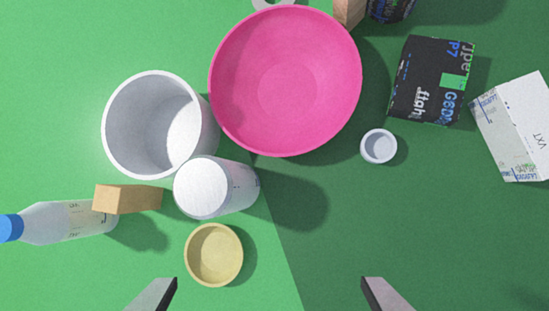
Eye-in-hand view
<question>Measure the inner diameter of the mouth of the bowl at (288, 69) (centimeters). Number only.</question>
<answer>19</answer>
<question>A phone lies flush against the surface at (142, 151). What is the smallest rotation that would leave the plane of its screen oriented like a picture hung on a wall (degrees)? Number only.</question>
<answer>5</answer>
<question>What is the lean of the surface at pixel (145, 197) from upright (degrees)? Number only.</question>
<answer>0</answer>
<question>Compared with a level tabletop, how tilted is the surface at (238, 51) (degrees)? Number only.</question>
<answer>44</answer>
